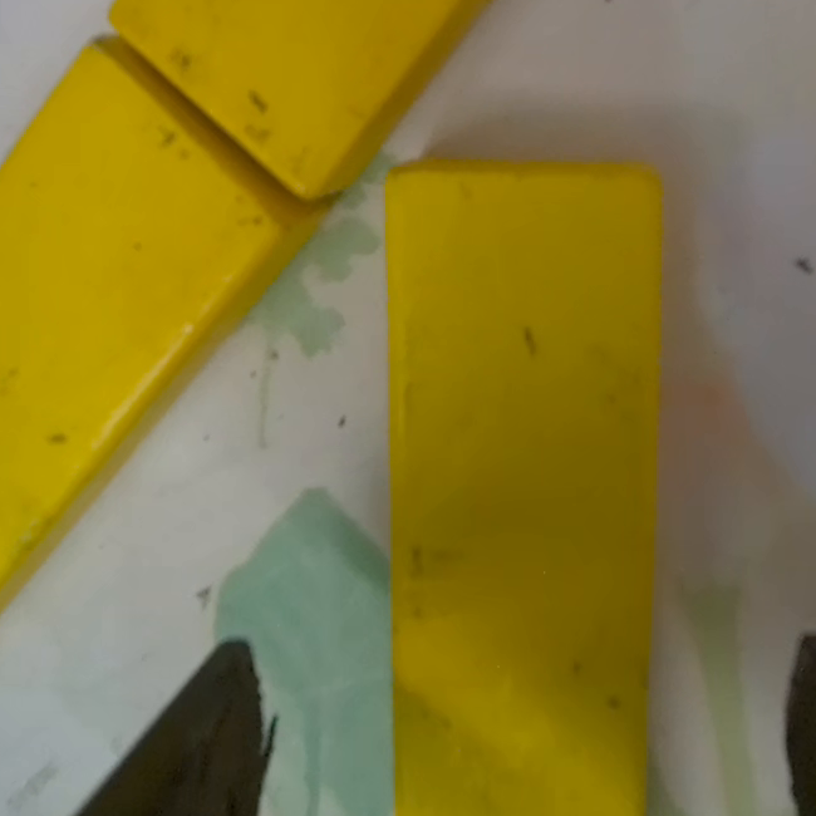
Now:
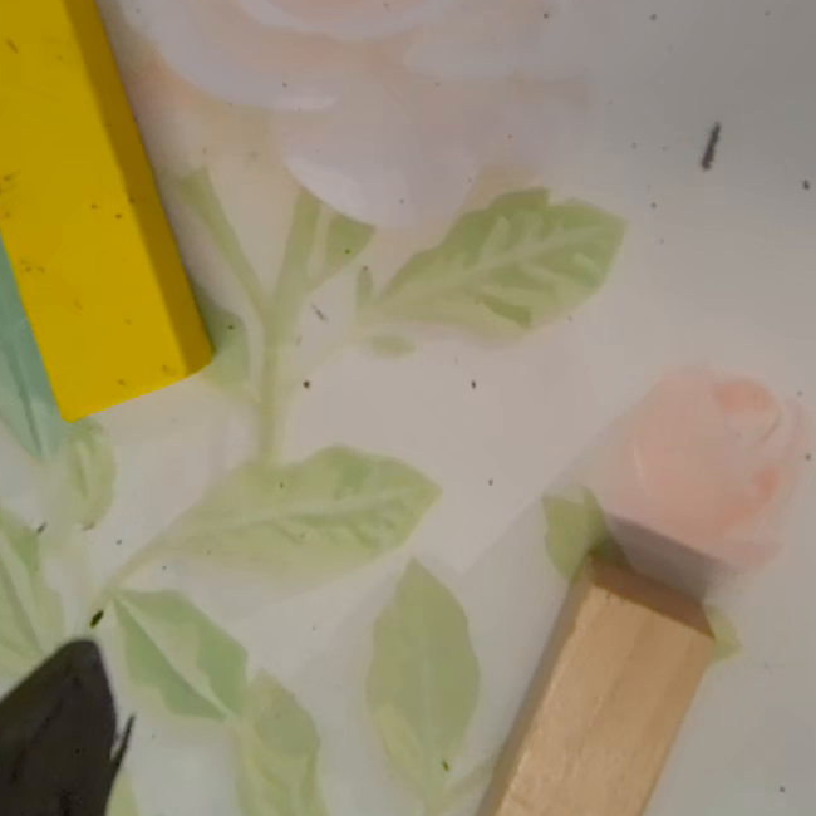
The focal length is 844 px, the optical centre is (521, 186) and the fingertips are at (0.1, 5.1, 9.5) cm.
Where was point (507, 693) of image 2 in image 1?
out of view
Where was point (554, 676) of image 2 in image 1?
out of view
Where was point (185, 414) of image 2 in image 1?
out of view
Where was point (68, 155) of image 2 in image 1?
[563, 568]
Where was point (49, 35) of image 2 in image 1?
[604, 349]
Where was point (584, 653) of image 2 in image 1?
out of view
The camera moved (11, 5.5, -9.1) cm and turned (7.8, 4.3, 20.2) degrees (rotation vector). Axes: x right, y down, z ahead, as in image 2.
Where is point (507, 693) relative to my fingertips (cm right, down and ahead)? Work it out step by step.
In image 1: out of view, so can't triangulate
Estimated depth ≈ 19.8 cm
Right of the camera ≈ -0.3 cm
Down from the camera ≈ 11.1 cm
From the fingertips = (right, down, depth) - fingertips = (-0.3, 11.1, 19.8) - (0.1, 5.1, 9.5) = (-0.4, 6.0, 10.3) cm
Between the fingers? no
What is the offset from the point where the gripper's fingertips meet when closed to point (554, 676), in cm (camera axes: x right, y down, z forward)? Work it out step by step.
In image 1: out of view, so can't triangulate
Estimated depth ≈ 18.4 cm
Right of the camera ≈ 0.7 cm
Down from the camera ≈ 9.9 cm
From the fingertips = (right, down, depth) - fingertips = (0.7, 9.9, 18.4) - (0.1, 5.1, 9.5) = (0.6, 4.8, 8.9) cm
Between the fingers? no
